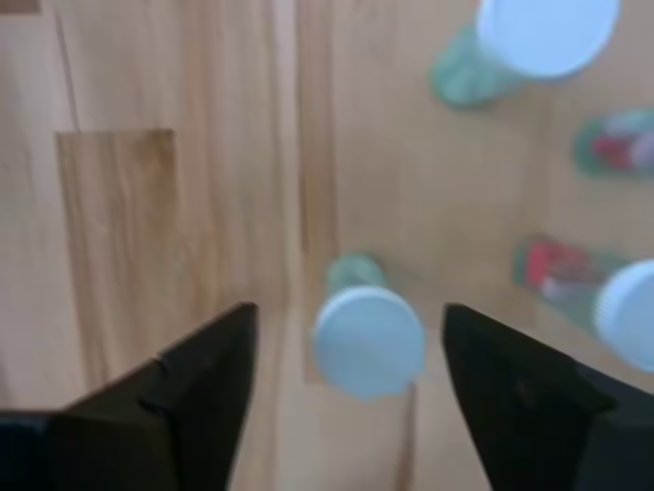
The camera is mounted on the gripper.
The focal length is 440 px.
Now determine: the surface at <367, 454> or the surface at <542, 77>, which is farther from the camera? It would be the surface at <367, 454>.
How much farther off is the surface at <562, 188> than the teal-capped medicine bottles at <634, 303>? Depth difference is 5.9 centimetres.
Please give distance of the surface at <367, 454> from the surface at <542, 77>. I get 15.4 centimetres.
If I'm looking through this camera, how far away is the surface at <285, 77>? It's about 15.6 centimetres away.
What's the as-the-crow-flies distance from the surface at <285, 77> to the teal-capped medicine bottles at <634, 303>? Approximately 12.5 centimetres.
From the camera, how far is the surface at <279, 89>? The camera is 15.7 centimetres from the surface at <279, 89>.
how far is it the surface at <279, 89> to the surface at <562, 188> Straight line: 10.9 centimetres.
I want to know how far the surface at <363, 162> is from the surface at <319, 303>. That's roughly 5.6 centimetres.
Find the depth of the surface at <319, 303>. Depth: 17.1 centimetres.
